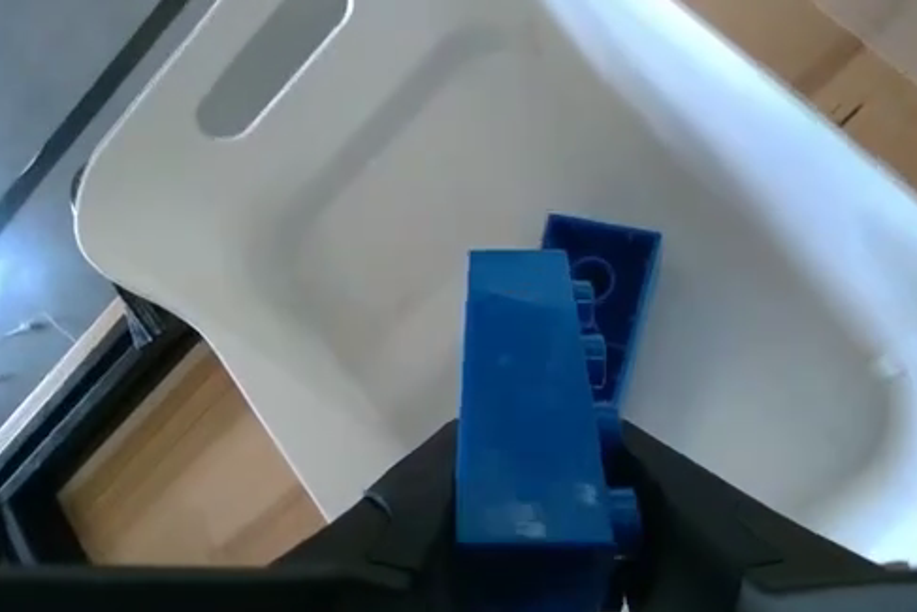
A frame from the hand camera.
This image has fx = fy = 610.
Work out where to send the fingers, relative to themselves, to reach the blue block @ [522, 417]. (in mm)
left by 5, up by 15 and back by 16
